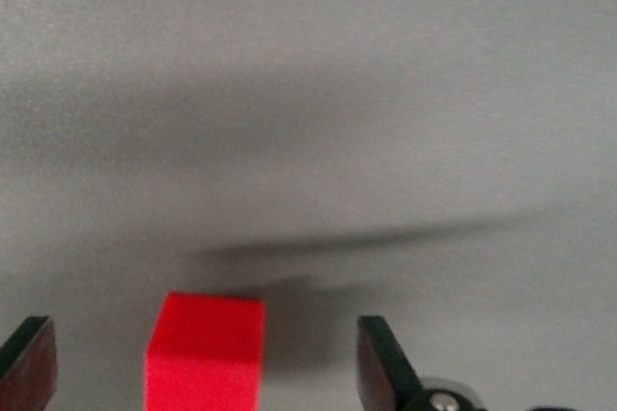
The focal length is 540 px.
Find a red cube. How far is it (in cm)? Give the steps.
Location: (206, 371)
Edge pixels: (145, 368), (260, 378)
Span in pixels = sqrt((260 - 145)**2 + (378 - 368)**2) = 115 px
Real span ~ 3.3 cm
Distance from the camera = focal length * real span / span in pixels = 540 * 3.3 / 115 = 15.5 cm
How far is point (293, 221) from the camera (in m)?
0.176
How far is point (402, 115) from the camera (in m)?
0.164
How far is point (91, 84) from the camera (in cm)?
16.9
